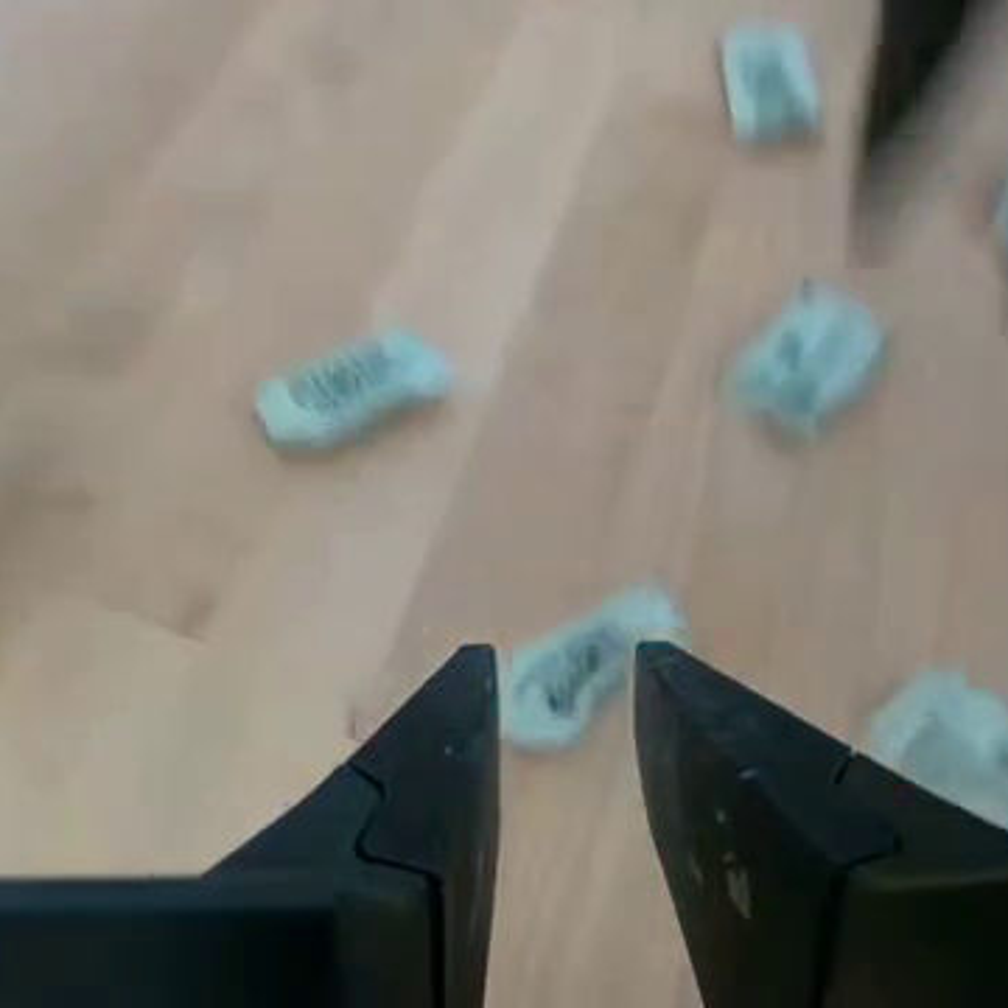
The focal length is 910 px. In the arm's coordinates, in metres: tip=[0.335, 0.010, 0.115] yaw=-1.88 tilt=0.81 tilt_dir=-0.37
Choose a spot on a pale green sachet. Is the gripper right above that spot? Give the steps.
Pale green sachet: pixel (950, 737)
Spot straight below the gripper: (485, 818)
Gap right in the image ≈ 0.120 m
Gap up in the image ≈ 0.019 m
Image right, in the arm's axes = (cos(yaw), sin(yaw)) = (cos(-1.88), sin(-1.88)) = (-0.304, -0.953)
Image up, in the arm's axes = (-sin(yaw), cos(yaw)) = (0.953, -0.304)
Move = gap right × image right + gap up × image up = 0.120 × (-0.304, -0.953) + 0.019 × (0.953, -0.304) = (-0.018, -0.120) m
Target = tip + move = (0.335, 0.010) + (-0.018, -0.120) = (0.317, -0.110) m
Length of the move = √((-0.018)² + (-0.120)²) = 0.121 m
Lined up (within 0.02 m)? 0.121 ≥ 0.02, so no
